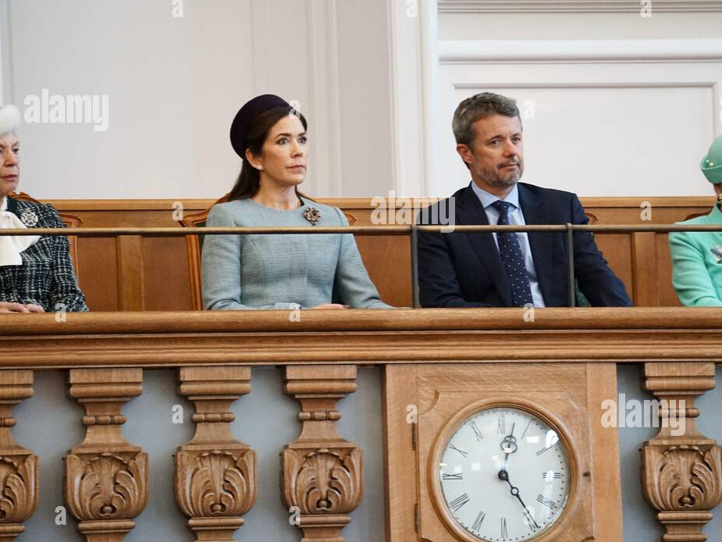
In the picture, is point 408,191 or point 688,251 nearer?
point 688,251

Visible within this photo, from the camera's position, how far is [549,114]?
12.8 meters

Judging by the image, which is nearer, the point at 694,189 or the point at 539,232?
the point at 539,232

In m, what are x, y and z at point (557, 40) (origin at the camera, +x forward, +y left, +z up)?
(12.90, -0.80, 0.94)

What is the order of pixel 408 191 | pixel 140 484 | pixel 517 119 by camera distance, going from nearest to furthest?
1. pixel 140 484
2. pixel 517 119
3. pixel 408 191

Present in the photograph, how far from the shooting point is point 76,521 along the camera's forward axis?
716 centimetres

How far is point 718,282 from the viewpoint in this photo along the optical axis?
8.42m

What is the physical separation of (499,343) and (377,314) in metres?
0.31

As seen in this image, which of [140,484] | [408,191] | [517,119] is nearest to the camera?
[140,484]

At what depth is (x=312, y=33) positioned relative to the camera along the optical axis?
13022 mm

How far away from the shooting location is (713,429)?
7.56 metres

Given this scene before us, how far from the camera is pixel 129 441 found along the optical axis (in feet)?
23.8

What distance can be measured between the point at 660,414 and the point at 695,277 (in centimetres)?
91

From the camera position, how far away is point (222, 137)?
13031mm

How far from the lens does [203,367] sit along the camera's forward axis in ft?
23.9

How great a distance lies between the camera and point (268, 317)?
7353 millimetres

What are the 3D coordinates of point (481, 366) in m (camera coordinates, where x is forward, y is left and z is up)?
(7.47, -0.28, -0.23)

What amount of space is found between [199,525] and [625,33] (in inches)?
245

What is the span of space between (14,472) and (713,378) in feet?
5.51

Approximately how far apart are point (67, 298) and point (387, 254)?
74.1 inches

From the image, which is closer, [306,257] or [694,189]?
[306,257]

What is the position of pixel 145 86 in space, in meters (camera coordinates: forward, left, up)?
(12.99, 0.88, 0.76)

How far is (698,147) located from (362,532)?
19.0 ft
